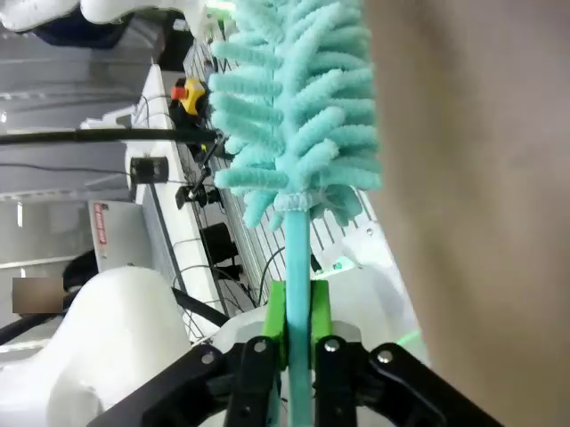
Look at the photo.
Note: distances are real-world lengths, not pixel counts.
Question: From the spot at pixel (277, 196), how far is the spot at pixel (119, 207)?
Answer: 1.060 m

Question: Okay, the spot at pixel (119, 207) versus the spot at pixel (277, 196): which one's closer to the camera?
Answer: The spot at pixel (277, 196)

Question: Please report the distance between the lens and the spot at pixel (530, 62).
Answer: 0.169 m

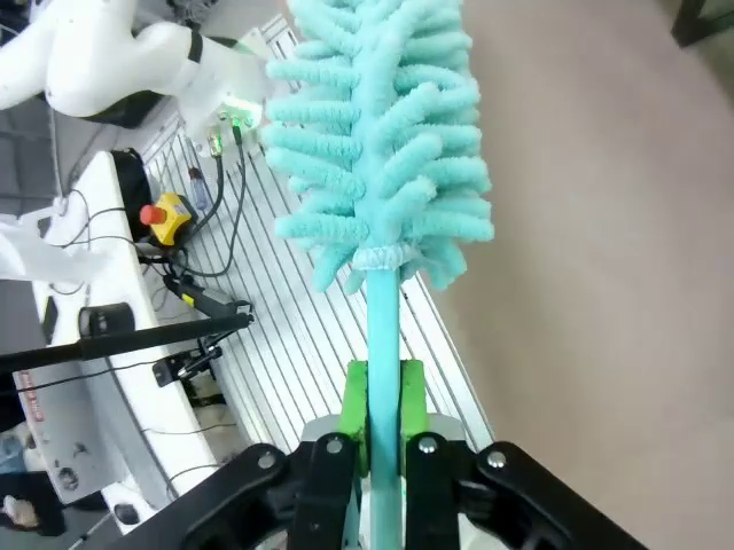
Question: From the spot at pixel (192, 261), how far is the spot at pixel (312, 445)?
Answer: 0.781 m

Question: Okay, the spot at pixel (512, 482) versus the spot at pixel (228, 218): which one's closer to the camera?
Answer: The spot at pixel (512, 482)

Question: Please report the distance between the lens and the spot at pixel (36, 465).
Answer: 1.053 m

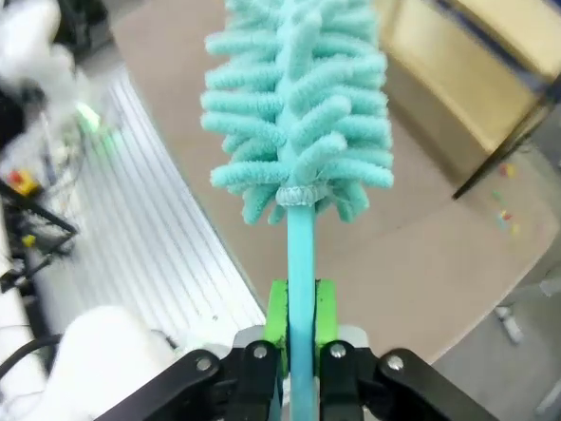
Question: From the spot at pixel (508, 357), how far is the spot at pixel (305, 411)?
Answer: 1.533 m

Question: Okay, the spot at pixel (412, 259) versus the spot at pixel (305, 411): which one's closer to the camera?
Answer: The spot at pixel (305, 411)

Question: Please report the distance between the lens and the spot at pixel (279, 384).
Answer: 0.093 m

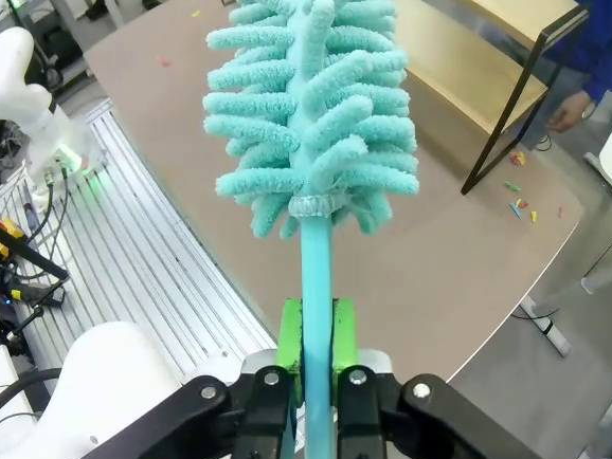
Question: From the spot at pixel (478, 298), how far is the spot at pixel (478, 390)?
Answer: 0.864 m

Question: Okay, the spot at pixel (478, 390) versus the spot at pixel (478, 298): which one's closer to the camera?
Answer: The spot at pixel (478, 298)

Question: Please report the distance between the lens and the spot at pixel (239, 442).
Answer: 0.077 m

